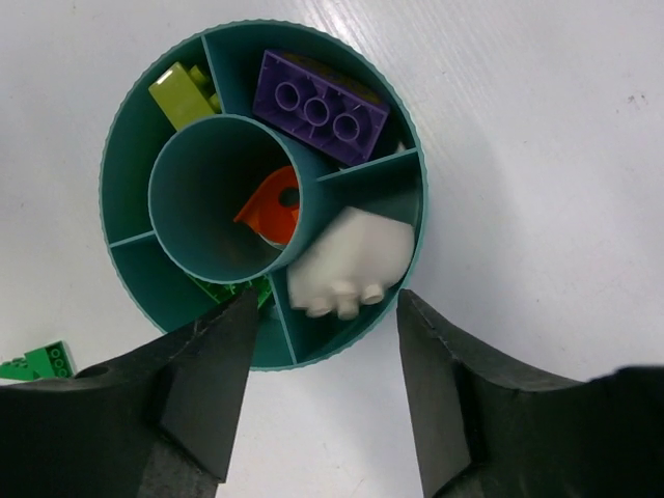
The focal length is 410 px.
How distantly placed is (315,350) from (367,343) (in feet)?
0.288

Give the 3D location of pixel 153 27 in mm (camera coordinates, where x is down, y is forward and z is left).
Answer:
(-149, 274, 127)

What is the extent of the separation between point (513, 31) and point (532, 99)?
40 mm

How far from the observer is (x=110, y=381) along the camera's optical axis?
0.067 meters

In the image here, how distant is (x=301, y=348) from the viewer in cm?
18.2

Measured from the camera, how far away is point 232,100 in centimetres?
18.0

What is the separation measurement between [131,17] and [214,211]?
0.184 metres

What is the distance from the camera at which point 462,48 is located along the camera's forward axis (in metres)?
0.239

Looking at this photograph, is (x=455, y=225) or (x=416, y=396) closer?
(x=416, y=396)

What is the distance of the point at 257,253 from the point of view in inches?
8.11

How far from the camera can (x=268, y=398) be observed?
28.3cm

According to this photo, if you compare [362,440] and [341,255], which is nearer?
[341,255]

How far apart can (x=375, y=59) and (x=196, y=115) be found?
0.406ft

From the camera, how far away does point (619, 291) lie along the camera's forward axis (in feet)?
0.768

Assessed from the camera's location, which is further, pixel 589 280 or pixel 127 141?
pixel 589 280

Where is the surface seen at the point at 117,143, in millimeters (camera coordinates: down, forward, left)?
(-48, 187, 103)

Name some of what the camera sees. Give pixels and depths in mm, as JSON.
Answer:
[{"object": "purple brick", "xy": [320, 109], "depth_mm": 193}, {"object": "lime brick", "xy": [185, 92], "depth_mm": 178}, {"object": "white brick", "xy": [348, 259], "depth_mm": 131}]

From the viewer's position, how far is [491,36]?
0.235 meters
